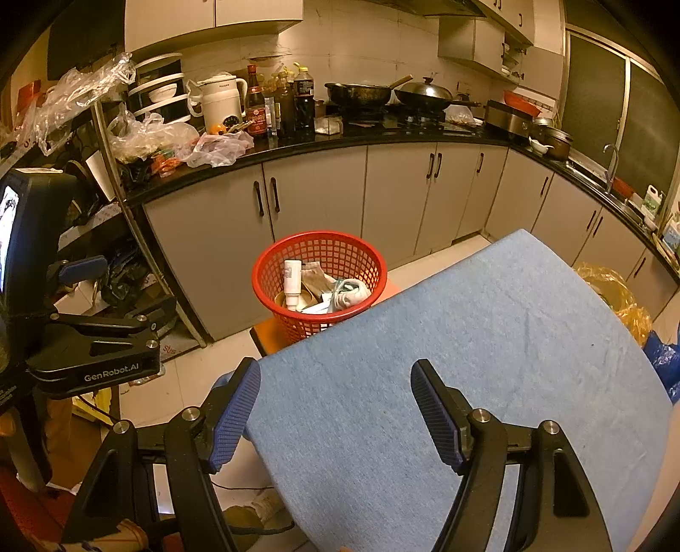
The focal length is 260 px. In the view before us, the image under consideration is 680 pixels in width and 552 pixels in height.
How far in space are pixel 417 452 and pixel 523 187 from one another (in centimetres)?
176.0

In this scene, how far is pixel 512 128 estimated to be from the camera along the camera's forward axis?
3.634 ft

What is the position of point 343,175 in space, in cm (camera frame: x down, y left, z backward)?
(-43.1, -3.2, -89.1)

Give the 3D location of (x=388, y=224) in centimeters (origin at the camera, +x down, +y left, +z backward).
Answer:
(-32.5, -25.6, -119.7)

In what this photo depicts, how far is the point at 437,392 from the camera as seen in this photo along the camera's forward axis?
0.09m

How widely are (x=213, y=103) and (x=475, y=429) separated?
1.06 metres

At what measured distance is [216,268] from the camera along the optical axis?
2.911 ft

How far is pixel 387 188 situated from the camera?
103.5cm

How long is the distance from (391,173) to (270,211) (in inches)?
20.44

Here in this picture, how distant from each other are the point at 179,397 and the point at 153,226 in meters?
0.75

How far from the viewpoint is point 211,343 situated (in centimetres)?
114.6

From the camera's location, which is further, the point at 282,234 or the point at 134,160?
the point at 282,234

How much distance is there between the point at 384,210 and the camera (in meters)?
1.12

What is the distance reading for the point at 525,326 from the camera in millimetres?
329

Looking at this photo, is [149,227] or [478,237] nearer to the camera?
[149,227]

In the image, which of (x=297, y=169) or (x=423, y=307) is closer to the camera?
(x=423, y=307)

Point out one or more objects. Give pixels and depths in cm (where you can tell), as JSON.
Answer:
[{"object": "blue cloth-covered table", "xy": [468, 340], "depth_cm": 31.8}, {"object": "yellow bag", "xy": [616, 292]}, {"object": "black counter", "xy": [382, 131], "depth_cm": 86.1}]

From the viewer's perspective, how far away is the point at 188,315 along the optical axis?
977mm
